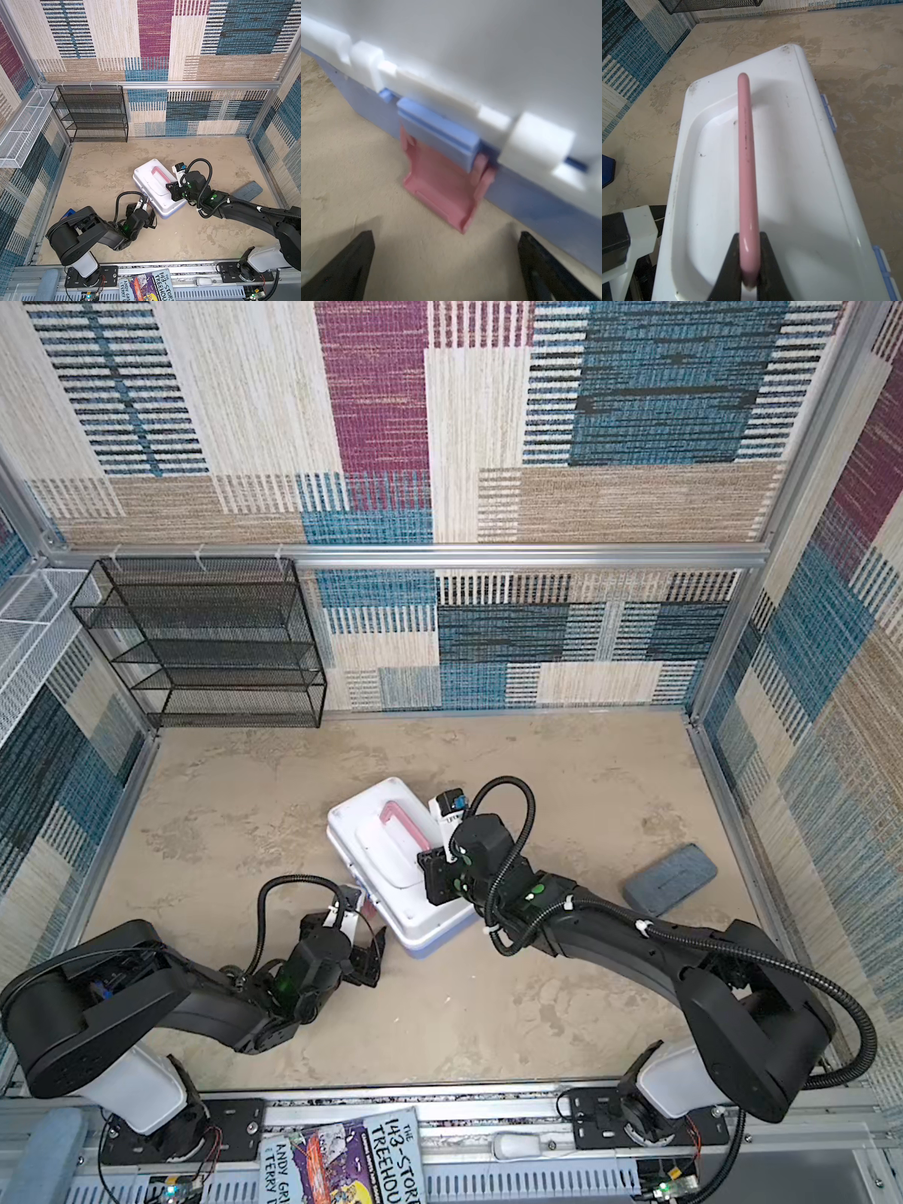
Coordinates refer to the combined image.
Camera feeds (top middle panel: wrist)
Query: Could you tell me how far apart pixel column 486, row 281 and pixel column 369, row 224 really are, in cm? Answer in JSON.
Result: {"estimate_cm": 7.7}
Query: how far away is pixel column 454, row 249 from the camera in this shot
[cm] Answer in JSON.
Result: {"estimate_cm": 10.1}
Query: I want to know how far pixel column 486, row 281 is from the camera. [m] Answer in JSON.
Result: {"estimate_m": 0.094}
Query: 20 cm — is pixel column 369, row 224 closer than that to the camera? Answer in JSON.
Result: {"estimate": true}
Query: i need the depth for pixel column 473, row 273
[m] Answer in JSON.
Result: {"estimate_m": 0.096}
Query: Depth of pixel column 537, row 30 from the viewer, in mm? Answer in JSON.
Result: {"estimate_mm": 37}
